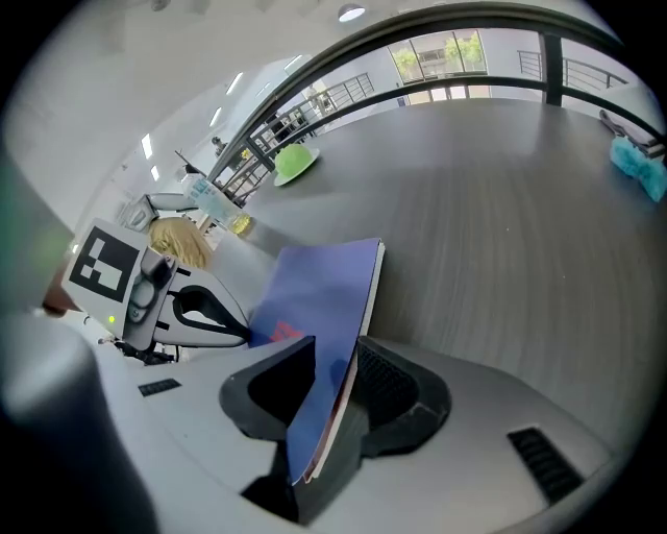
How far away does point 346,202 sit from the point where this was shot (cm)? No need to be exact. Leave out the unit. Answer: 20
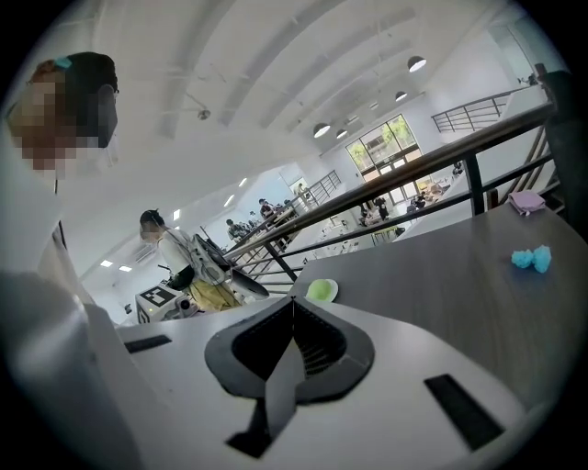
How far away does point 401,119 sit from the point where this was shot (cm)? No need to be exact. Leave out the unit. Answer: 352
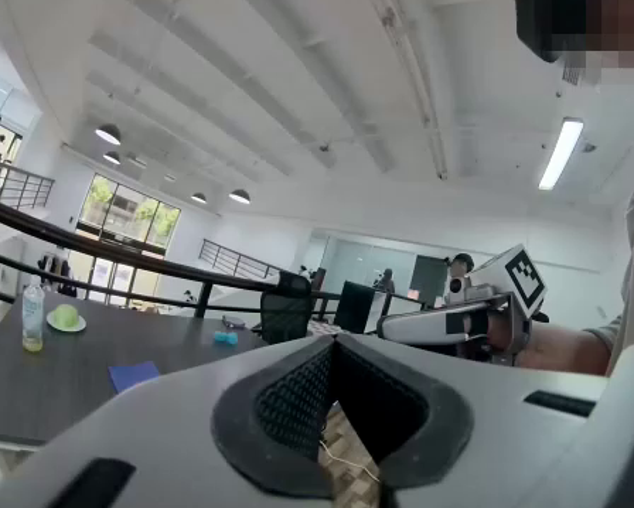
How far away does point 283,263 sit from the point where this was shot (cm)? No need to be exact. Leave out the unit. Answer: 476
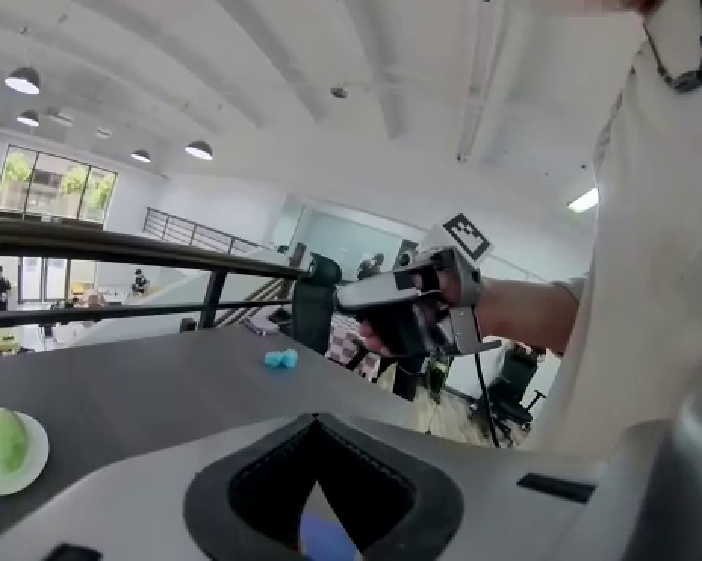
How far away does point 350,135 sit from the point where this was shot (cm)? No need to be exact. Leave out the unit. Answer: 343
